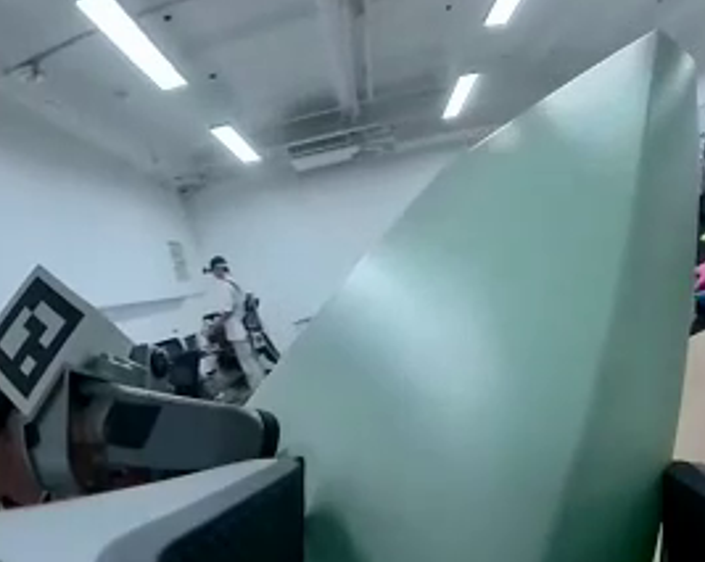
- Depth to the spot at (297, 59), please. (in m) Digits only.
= 3.81
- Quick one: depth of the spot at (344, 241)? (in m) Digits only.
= 5.57
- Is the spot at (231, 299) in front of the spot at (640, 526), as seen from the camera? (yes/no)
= no
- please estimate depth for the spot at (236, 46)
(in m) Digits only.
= 3.39
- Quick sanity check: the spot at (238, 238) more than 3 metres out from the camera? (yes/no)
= yes
